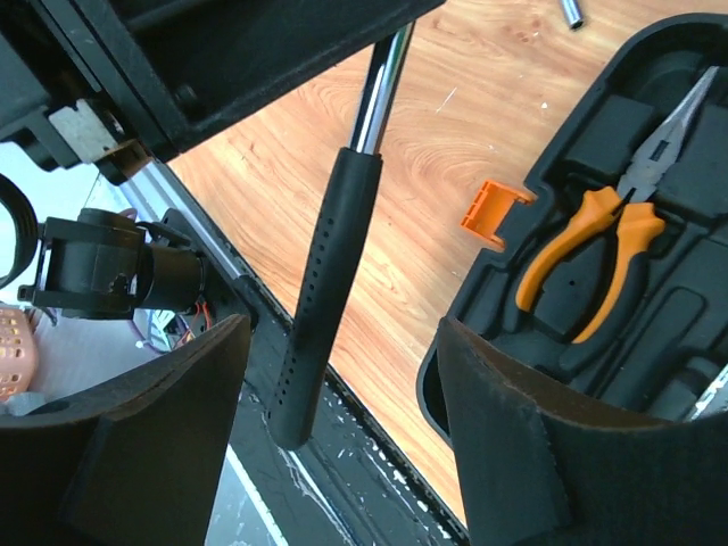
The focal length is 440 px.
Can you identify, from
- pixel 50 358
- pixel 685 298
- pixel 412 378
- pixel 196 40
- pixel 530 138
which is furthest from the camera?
pixel 50 358

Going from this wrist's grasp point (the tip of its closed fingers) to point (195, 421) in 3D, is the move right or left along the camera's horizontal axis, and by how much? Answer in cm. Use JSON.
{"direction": "left", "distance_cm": 3.2}

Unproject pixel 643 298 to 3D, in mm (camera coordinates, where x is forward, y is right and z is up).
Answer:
(221, 143, -14)

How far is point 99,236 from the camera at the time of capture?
335 millimetres

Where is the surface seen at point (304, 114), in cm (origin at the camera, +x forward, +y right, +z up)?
(40.4, -5.2, 14.2)

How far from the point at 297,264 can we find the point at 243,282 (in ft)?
0.229

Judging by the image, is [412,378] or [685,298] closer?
[685,298]

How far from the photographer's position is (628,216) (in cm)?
21.7

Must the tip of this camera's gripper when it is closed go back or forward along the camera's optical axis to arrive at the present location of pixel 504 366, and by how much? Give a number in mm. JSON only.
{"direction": "back", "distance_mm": 50}

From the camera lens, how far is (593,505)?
56 millimetres

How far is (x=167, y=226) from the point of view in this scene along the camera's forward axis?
472 mm

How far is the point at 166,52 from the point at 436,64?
0.901 ft

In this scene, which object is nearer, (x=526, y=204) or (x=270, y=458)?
(x=526, y=204)

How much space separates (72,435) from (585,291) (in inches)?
9.14

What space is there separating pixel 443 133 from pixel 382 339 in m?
0.155

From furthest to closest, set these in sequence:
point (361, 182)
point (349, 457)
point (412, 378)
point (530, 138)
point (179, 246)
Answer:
point (179, 246), point (349, 457), point (412, 378), point (530, 138), point (361, 182)

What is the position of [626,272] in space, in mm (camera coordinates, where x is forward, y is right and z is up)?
(215, 130, -1)

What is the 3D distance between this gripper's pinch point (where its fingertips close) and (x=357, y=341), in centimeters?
19.1

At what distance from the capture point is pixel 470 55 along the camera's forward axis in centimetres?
31.2

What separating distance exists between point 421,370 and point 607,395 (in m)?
0.100

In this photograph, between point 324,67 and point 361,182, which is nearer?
point 324,67

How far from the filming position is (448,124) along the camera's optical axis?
31.5 cm

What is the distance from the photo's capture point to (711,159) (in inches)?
7.92

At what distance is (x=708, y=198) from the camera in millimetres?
200

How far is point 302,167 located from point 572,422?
363 mm

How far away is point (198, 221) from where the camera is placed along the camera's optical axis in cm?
47.8

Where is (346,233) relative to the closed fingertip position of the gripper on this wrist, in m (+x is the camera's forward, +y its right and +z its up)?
(-0.015, 0.002, 0.030)
